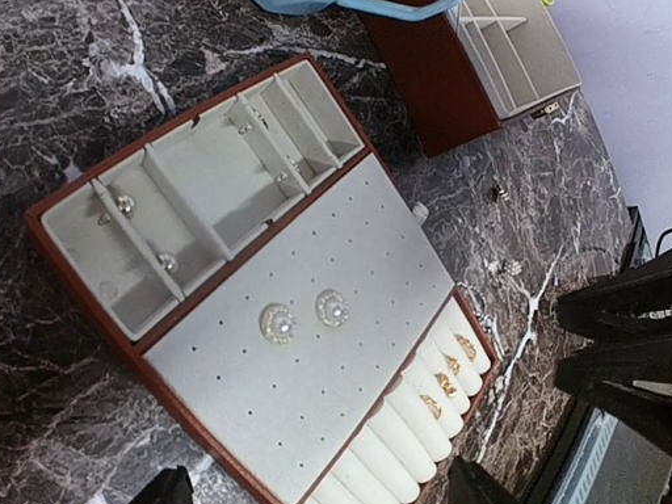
Operator: Please identify which of the spot at 189,418 and the spot at 295,414 is nearest the camera.
Robot: The spot at 189,418
Operator: Of the spot at 424,305 and the spot at 75,201, is the latter farther from the camera?
Robot: No
Operator: Give me the direct distance from the spot at 295,414 to the spot at 324,391. Measure in millimetres.
Robot: Roughly 16mm
Operator: Assess if the spot at 324,391 is at a larger distance from the camera than the spot at 95,462.
Robot: Yes
Operator: Estimate the distance between the camera and the spot at 15,268. Measure in millimetres.
Robot: Roughly 135mm
Operator: how far apart the spot at 424,305 and the spot at 95,462
Measure in millimetres.
Robot: Roughly 170mm
Operator: I'd like to know the distance between the spot at 15,268 and the spot at 189,418. Measure in millimetres.
Robot: Roughly 85mm
